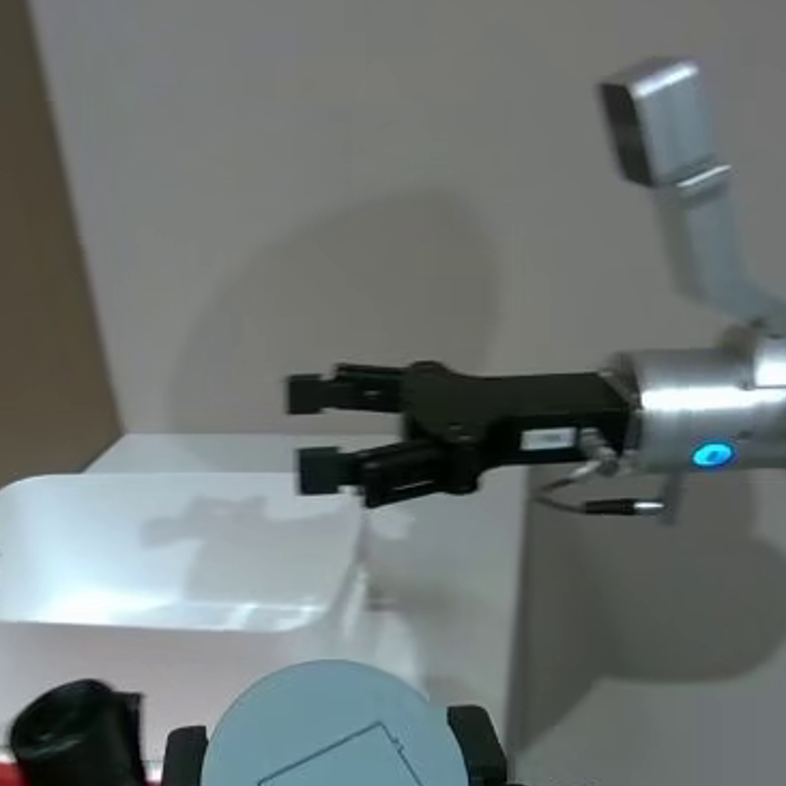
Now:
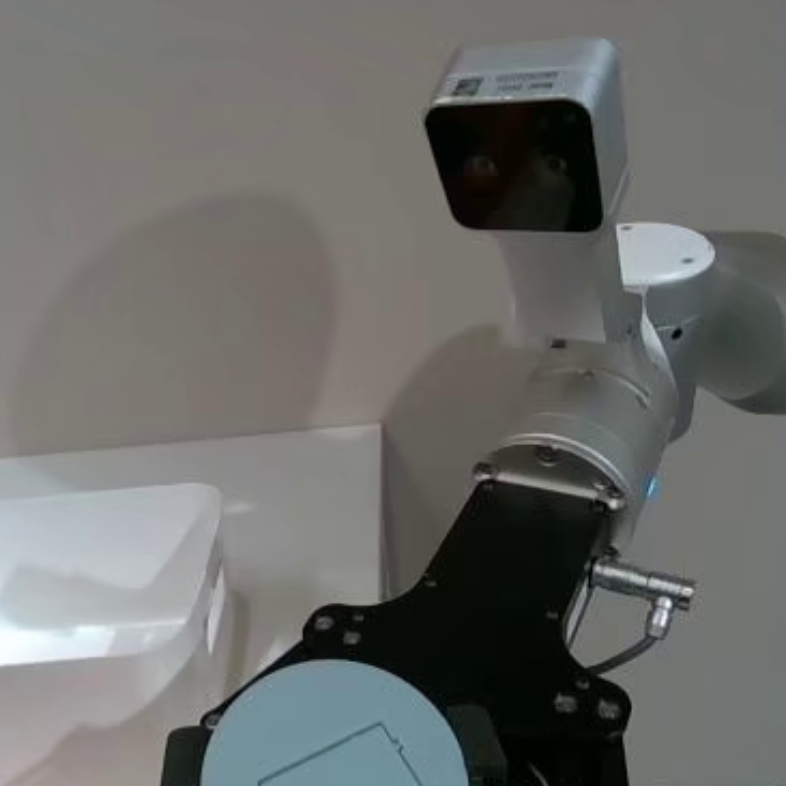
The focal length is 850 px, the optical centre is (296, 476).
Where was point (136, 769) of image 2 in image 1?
hidden
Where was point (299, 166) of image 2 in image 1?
[474, 169]
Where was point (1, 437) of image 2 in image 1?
[155, 414]
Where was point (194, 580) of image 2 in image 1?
[334, 573]
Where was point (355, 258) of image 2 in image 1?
[521, 265]
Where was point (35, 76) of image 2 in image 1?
[225, 68]
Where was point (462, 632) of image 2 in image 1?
moved
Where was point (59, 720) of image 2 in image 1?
[195, 687]
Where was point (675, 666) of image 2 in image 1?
out of view
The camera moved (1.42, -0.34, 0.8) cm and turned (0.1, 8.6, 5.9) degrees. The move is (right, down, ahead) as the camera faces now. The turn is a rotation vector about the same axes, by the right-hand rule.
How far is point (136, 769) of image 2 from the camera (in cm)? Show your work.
In image 1: hidden, so can't triangulate
Depth by eye ≈ 49.5 cm
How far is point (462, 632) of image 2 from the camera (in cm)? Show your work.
In image 1: it moved, so can't triangulate
Depth by eye ≈ 23.2 cm
